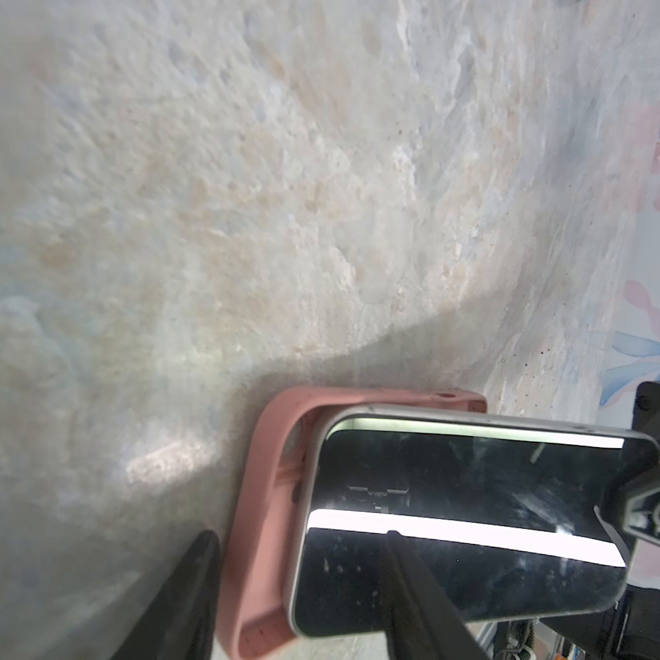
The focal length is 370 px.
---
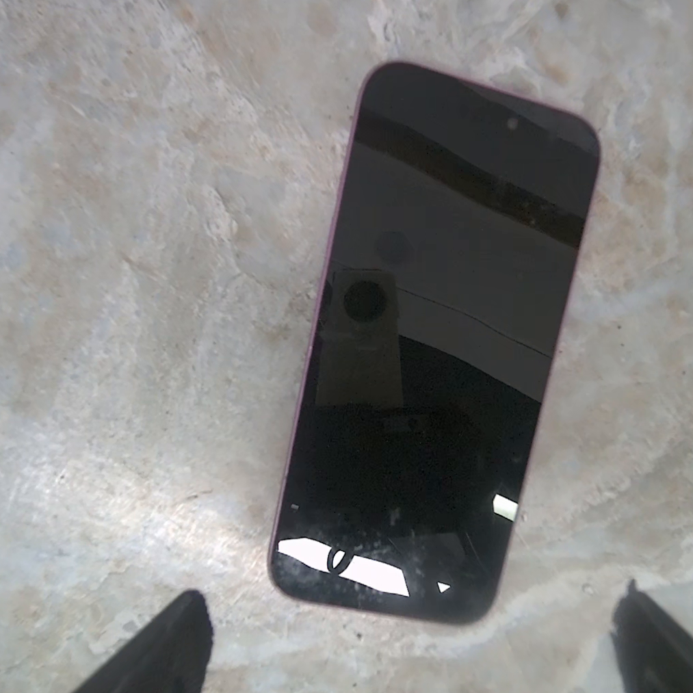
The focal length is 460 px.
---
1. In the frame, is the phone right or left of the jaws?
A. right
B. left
A. right
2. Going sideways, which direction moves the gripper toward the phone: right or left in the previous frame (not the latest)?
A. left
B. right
B. right
